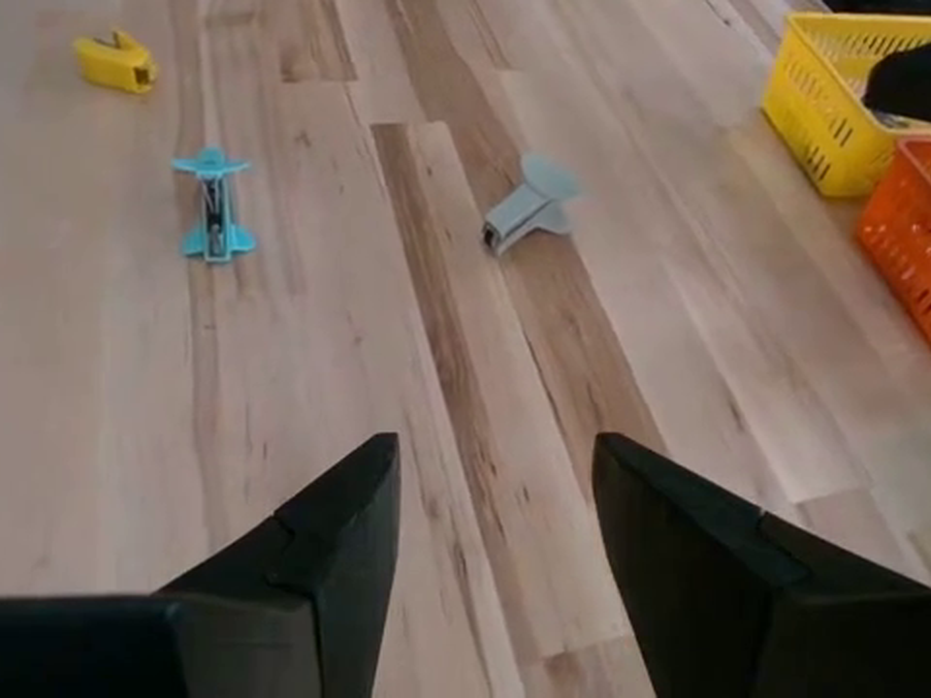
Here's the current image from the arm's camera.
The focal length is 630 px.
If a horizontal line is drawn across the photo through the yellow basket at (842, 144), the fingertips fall below it.
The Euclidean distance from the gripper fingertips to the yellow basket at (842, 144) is 35 centimetres.
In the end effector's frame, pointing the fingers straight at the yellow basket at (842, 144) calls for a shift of 21 centimetres right and 4 centimetres up.
